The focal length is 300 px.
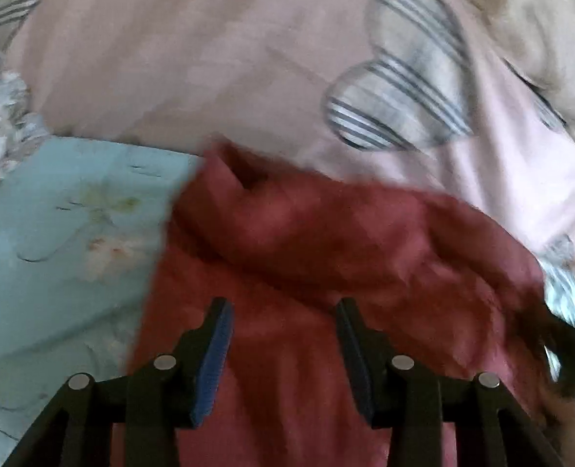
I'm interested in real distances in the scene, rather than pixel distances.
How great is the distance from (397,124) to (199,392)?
13.17 inches

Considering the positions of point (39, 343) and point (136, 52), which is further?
point (136, 52)

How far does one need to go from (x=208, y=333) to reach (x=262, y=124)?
0.880 ft

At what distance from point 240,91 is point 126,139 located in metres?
0.155

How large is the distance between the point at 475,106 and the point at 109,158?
448mm

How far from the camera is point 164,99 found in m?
0.285

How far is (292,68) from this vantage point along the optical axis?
0.884 feet

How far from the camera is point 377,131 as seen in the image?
32.3 cm

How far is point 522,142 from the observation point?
0.342 metres

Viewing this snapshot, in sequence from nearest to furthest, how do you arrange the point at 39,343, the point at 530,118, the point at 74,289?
1. the point at 39,343
2. the point at 74,289
3. the point at 530,118

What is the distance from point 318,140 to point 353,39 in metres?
0.122

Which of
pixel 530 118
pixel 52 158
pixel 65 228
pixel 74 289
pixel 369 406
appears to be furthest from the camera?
pixel 530 118

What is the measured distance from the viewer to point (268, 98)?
291 mm

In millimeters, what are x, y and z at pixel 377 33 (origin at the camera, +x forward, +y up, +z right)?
(246, 202, 92)

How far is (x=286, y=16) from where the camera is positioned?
235mm

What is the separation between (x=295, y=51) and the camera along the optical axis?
25.8cm

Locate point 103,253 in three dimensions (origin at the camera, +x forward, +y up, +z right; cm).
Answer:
(24.5, -2.0, -17.2)

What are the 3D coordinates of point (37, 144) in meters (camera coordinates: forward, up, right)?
(0.278, 0.114, -0.326)

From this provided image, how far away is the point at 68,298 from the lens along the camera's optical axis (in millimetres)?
209

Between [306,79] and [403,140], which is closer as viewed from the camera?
[306,79]

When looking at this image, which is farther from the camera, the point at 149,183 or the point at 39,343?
the point at 149,183

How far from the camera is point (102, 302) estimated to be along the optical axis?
0.224 meters

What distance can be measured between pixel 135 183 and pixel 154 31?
16.5 cm
